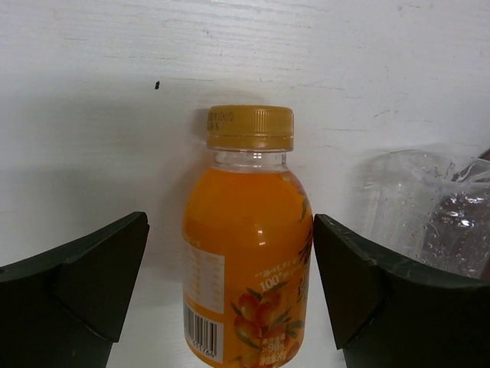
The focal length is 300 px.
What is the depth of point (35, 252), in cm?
16.5
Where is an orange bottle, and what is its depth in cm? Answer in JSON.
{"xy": [247, 231], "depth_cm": 11.4}
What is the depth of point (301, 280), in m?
0.129
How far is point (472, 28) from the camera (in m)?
0.167
